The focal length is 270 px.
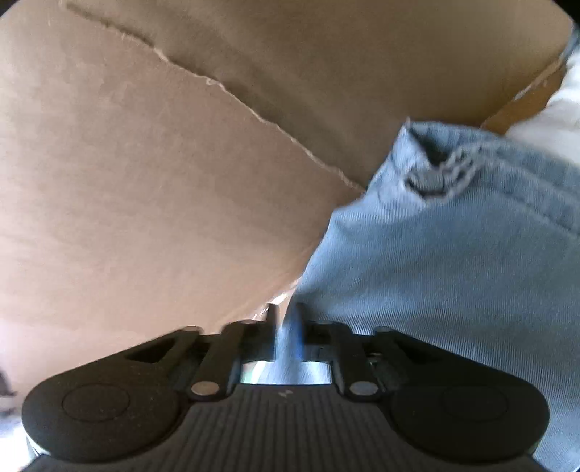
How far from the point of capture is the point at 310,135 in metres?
0.125

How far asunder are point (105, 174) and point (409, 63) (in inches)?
6.12

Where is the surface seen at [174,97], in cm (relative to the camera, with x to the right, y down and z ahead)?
(-4.4, -6.1, 8.8)

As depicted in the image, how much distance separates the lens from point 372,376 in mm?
60

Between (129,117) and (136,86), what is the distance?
0.047ft

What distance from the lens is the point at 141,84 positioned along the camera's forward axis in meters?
0.076

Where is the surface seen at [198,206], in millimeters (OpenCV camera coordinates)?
(-50, -25, 144)

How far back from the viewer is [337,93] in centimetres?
10.8

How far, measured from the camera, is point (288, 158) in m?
0.134

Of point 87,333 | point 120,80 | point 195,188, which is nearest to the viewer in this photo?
point 120,80

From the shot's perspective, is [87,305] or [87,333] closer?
[87,305]

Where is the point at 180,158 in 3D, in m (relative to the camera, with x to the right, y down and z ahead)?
(-0.050, -0.044, 0.115)

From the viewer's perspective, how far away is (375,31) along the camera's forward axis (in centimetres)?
8.3

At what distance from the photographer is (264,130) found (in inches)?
4.62

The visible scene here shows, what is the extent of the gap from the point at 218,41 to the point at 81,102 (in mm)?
58

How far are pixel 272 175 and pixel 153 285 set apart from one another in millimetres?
128

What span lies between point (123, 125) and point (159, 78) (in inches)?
0.99

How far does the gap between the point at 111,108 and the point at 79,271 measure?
0.423 feet

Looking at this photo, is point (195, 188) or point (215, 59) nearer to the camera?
point (215, 59)

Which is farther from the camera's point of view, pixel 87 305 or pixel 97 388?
pixel 87 305

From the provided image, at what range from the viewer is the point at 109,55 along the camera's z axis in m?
0.060

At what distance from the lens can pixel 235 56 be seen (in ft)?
0.268

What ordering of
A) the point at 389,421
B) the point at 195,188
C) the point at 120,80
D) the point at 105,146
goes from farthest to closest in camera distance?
the point at 195,188 > the point at 105,146 > the point at 120,80 > the point at 389,421
